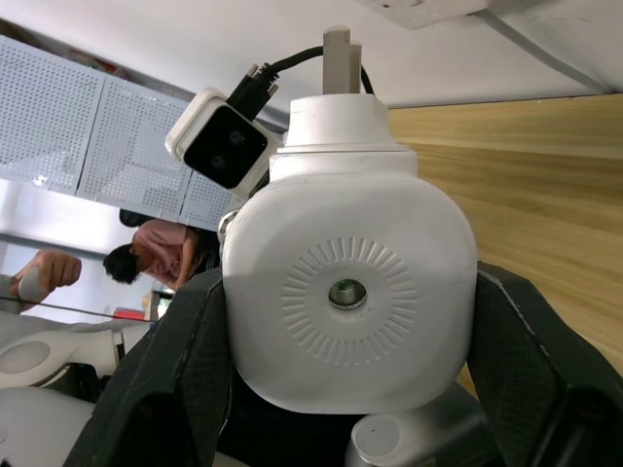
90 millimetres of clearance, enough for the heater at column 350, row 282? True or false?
True.

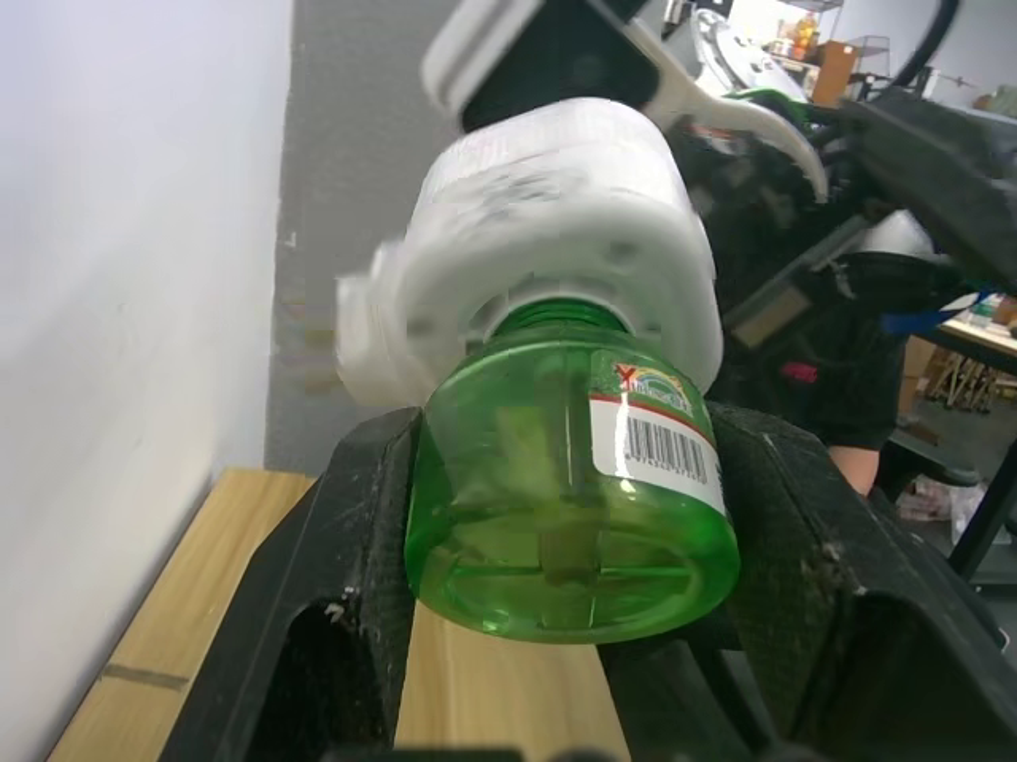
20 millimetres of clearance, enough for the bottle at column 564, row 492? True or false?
False.

